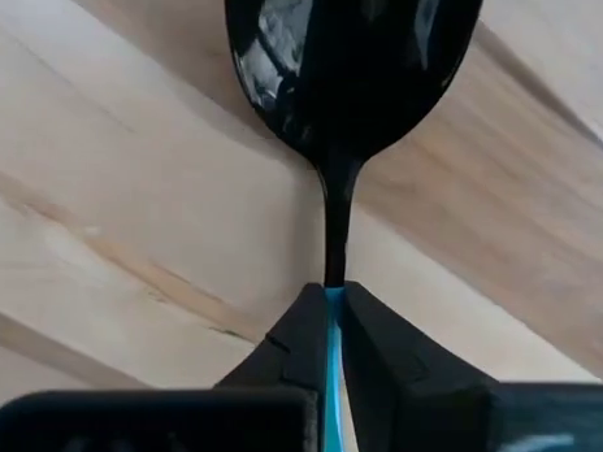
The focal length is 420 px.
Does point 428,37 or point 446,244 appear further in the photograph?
point 446,244

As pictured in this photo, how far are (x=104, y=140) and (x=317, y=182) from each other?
52 millimetres

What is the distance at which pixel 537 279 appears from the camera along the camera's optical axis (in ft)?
0.392

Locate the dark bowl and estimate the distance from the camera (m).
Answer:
(345, 59), 0.082 m

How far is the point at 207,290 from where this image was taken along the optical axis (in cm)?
12.1

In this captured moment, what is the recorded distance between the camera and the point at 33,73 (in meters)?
0.091

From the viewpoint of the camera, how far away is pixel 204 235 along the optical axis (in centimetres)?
11.2

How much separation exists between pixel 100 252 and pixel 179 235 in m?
0.024

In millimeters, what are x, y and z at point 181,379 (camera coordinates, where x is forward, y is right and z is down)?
(140, -41, 52)

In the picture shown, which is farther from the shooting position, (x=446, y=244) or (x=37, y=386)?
(x=37, y=386)

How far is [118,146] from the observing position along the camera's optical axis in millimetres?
99

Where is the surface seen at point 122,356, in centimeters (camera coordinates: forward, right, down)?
(13.5, -5.8, 4.3)

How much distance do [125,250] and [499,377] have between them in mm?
124

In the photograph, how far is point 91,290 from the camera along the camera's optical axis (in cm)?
12.1

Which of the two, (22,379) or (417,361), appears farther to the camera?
(22,379)

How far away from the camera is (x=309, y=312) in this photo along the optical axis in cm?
8.6

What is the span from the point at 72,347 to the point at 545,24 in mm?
154

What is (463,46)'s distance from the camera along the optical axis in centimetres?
8.4
